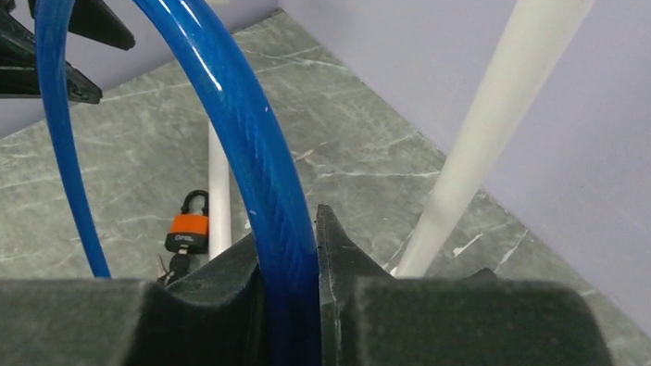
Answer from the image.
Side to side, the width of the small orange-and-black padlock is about 4 centimeters.
